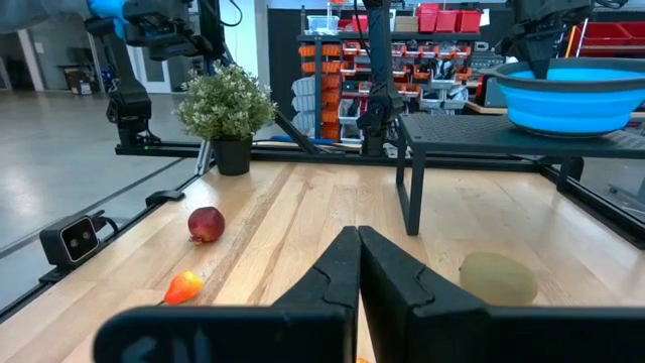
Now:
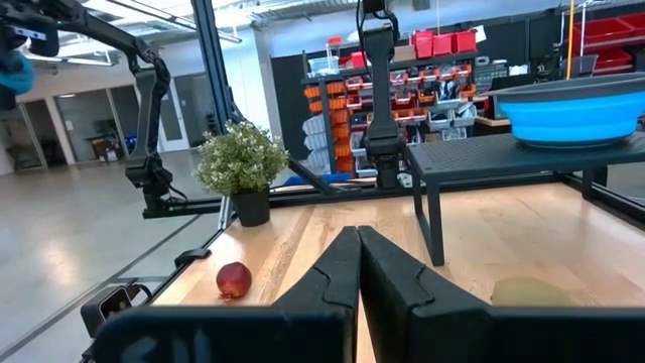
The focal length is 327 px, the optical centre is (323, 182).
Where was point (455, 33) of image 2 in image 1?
[460, 11]
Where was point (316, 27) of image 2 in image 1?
out of view
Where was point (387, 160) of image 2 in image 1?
[376, 128]
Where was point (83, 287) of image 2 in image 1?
[45, 220]
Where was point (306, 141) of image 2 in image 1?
[294, 102]
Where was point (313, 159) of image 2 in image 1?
[299, 122]
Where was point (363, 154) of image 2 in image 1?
[350, 122]
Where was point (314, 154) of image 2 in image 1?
[301, 116]
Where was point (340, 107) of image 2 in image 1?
[333, 71]
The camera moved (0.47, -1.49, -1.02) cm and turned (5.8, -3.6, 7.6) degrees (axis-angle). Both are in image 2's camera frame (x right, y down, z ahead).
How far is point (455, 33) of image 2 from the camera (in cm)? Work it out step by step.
Match in image 1: (460, 11)
Lens distortion: small
With the camera's turn undone = (460, 11) rotated by (-5.8, 3.6, -7.6) degrees = (456, 30)
Shift in y = 30 - 33 = -3 px, too small to triangulate
Depth ≈ 218.5 cm
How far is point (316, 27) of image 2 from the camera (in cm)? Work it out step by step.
Match in image 1: out of view, so can't triangulate
Depth ≈ 484.6 cm
